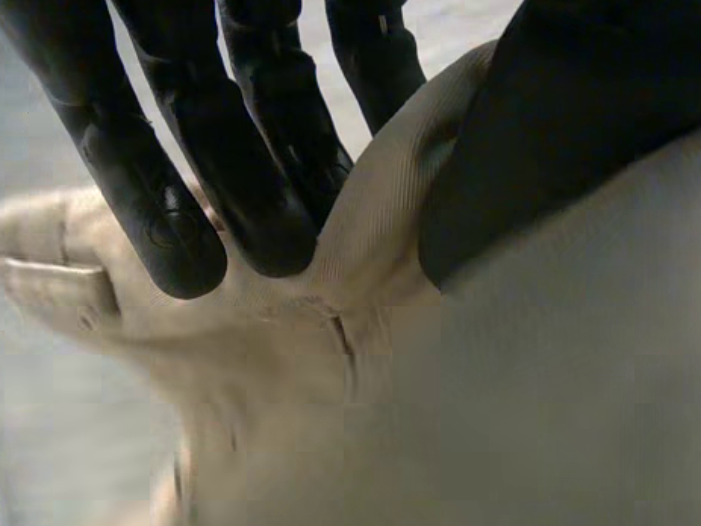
The z-distance from the camera to the spot at pixel [62, 434] is 696 millimetres.
The spot at pixel [140, 452] is at a depth of 662 millimetres.
Straight-line distance, the spot at pixel [62, 434] to the spot at pixel [87, 472]: 63 millimetres.
The z-distance from the camera to the spot at pixel [115, 490] is 646 millimetres.
The segment joining the spot at pixel [115, 490] and the spot at pixel [140, 452] has a length of 47 millimetres.
